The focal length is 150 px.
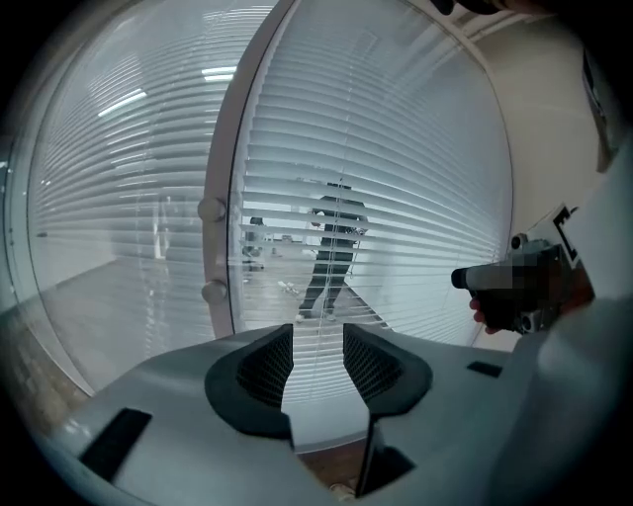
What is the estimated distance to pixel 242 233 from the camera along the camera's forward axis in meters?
0.21

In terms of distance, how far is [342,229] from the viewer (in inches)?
9.52

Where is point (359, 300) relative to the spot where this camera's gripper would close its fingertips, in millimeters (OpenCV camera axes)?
(74, 40, 166)

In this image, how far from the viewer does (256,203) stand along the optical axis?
0.664ft

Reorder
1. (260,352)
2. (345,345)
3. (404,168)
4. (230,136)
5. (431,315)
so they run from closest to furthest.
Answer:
(260,352) < (345,345) < (230,136) < (404,168) < (431,315)

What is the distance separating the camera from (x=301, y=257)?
0.23m

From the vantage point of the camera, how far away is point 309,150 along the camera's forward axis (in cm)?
20.1

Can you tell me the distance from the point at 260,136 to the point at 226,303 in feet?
0.82

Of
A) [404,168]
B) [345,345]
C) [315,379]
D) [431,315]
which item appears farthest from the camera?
[431,315]

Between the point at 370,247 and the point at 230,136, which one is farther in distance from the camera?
the point at 370,247

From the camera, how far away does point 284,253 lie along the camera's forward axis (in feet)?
0.75

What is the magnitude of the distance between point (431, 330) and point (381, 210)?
1.350ft

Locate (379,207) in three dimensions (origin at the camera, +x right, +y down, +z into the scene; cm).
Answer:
(11.0, -8.1, 24.7)

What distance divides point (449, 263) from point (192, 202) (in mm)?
568

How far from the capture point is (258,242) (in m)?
0.21

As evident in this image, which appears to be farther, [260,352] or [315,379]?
[315,379]

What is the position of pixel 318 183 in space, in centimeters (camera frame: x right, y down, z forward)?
(0.3, -10.7, 21.7)

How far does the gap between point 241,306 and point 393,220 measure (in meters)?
0.31

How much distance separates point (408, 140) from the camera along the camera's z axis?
22.8 cm

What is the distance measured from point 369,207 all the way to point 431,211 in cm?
16.6

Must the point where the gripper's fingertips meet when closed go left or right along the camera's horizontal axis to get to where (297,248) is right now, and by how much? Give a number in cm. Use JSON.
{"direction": "left", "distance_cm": 3.9}

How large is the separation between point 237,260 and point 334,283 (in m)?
0.16

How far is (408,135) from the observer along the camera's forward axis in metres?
0.23

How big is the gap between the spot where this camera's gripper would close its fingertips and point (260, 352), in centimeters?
6.0

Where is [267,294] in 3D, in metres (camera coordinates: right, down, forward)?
(-0.081, 0.068, 0.234)

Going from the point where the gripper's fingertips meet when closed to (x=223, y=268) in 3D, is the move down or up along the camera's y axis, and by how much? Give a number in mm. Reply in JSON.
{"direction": "up", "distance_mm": 33}

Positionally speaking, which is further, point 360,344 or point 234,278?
point 234,278
